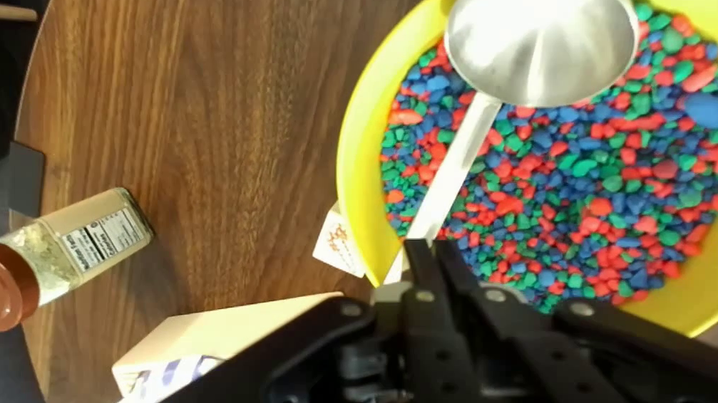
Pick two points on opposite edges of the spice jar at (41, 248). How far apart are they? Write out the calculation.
Actual span: about 4.1 cm
Endpoints: (27, 224), (68, 292)
Span in the image = sqrt((68 - 27)^2 + (292 - 224)^2) = 79 px
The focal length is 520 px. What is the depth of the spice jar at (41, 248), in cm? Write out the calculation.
Depth = focal length * actual span / span in the image = 520 * 4.1 / 79 = 27.0 cm
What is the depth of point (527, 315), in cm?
12.2
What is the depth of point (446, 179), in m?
0.23
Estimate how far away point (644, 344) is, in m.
0.11
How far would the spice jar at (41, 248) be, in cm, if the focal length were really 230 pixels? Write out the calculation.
Depth = focal length * actual span / span in the image = 230 * 4.1 / 79 = 11.9 cm
